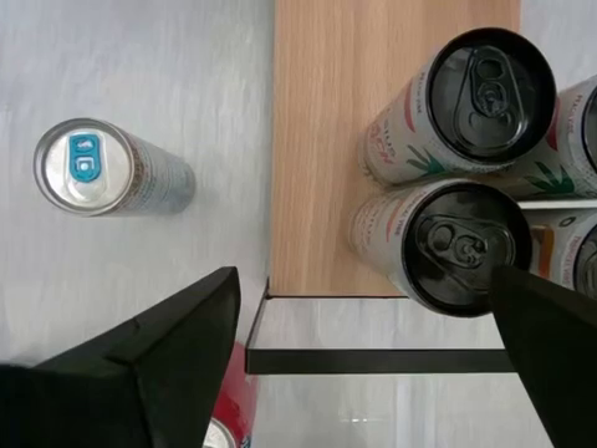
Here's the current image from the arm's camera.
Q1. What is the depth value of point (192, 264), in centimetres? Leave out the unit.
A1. 35.4

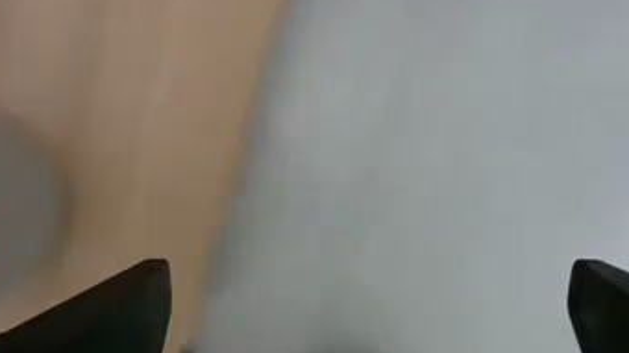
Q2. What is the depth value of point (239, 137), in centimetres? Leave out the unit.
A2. 20.7

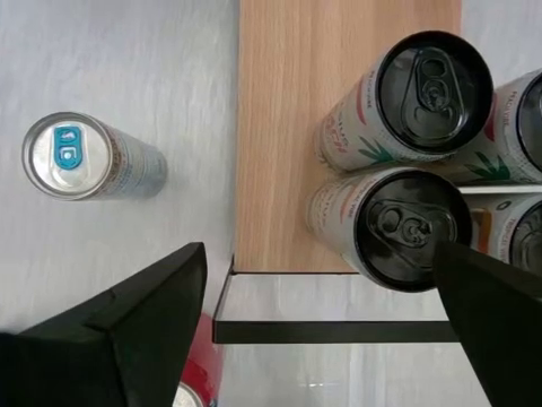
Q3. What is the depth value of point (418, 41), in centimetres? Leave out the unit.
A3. 15.6

